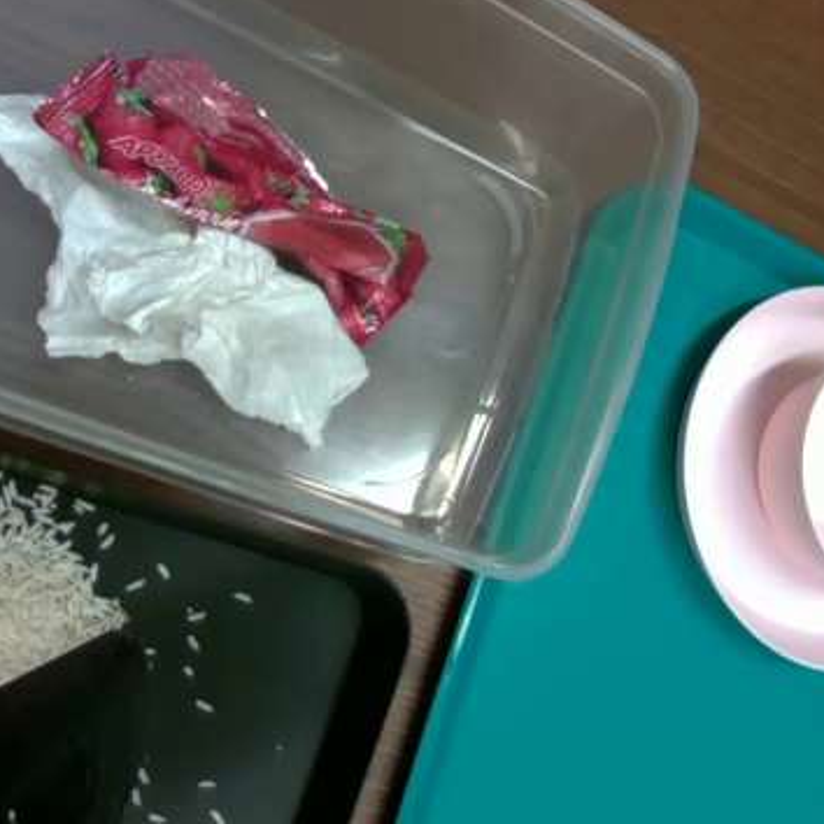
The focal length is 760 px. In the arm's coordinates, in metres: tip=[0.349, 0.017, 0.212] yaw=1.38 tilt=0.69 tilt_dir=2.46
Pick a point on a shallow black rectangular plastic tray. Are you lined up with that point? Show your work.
Shallow black rectangular plastic tray: at (299, 657)
Going straight down, the gripper lands at: (311, 566)
Gap right in the image ≈ -0.003 m
Gap up in the image ≈ -0.035 m
Image right, in the arm's axes = (cos(yaw), sin(yaw)) = (cos(1.38), sin(1.38)) = (0.190, 0.982)
Image up, in the arm's axes = (-sin(yaw), cos(yaw)) = (-0.982, 0.190)
Move = gap right × image right + gap up × image up = -0.003 × (0.190, 0.982) + (-0.035) × (-0.982, 0.190) = (0.034, -0.010) m
Target = tip + move = (0.349, 0.017) + (0.034, -0.010) = (0.383, 0.007) m
Length of the move = √(0.034² + (-0.010)²) = 0.035 m
Lined up (within 0.02 m)? 0.035 ≥ 0.02, so no
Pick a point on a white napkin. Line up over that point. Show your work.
White napkin: at (171, 289)
Going straight down, the gripper lands at: (311, 566)
Gap right in the image ≈ -0.055 m
Gap up in the image ≈ 0.095 m
Image right, in the arm's axes = (cos(yaw), sin(yaw)) = (cos(1.38), sin(1.38)) = (0.190, 0.982)
Image up, in the arm's axes = (-sin(yaw), cos(yaw)) = (-0.982, 0.190)
Move = gap right × image right + gap up × image up = -0.055 × (0.190, 0.982) + 0.095 × (-0.982, 0.190) = (-0.104, -0.036) m
Target = tip + move = (0.349, 0.017) + (-0.104, -0.036) = (0.245, -0.019) m
Length of the move = √((-0.104)² + (-0.036)²) = 0.110 m
Lined up to begin with (within 0.02 m)? 0.110 ≥ 0.02, so no
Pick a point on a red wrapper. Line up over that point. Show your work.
Red wrapper: at (150, 117)
Going straight down, the gripper lands at: (311, 566)
Gap right in the image ≈ -0.066 m
Gap up in the image ≈ 0.151 m
Image right, in the arm's axes = (cos(yaw), sin(yaw)) = (cos(1.38), sin(1.38)) = (0.190, 0.982)
Image up, in the arm's axes = (-sin(yaw), cos(yaw)) = (-0.982, 0.190)
Move = gap right × image right + gap up × image up = -0.066 × (0.190, 0.982) + 0.151 × (-0.982, 0.190) = (-0.161, -0.036) m
Target = tip + move = (0.349, 0.017) + (-0.161, -0.036) = (0.188, -0.019) m
Length of the move = √((-0.161)² + (-0.036)²) = 0.165 m
Lined up to begin with (within 0.02 m)? 0.165 ≥ 0.02, so no
